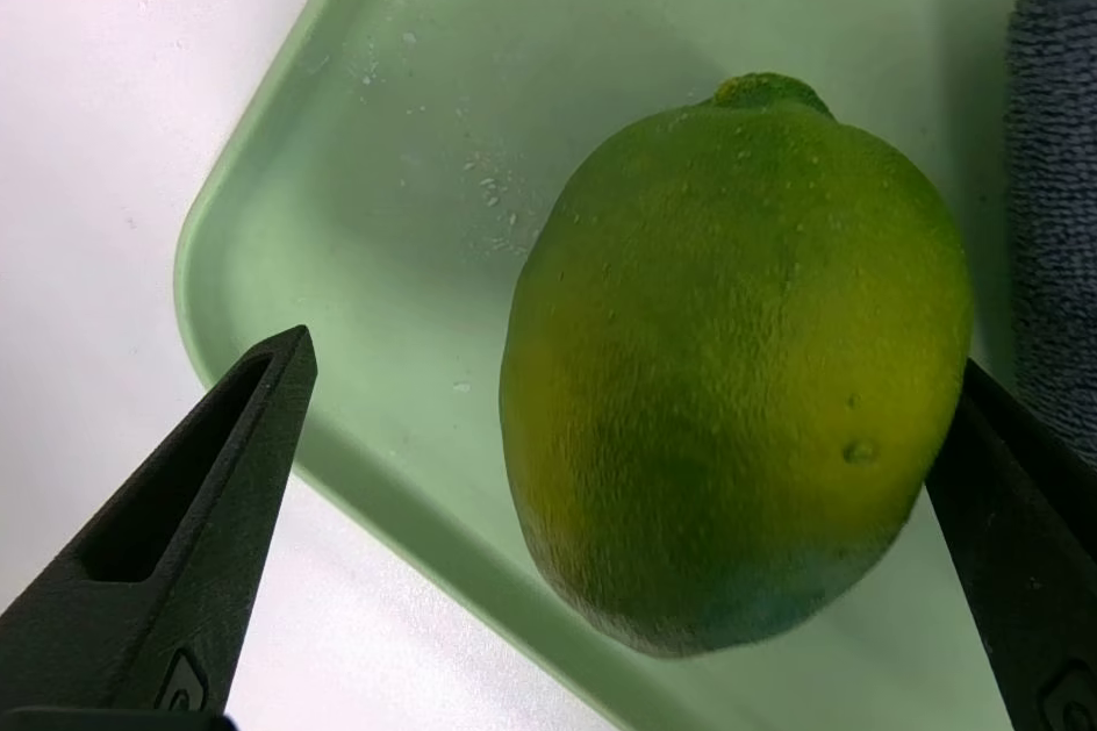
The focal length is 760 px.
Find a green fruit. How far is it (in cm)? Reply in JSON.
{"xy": [741, 321], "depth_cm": 7.1}
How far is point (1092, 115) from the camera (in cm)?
9.2
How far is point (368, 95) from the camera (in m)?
0.140
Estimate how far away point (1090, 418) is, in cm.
10.9
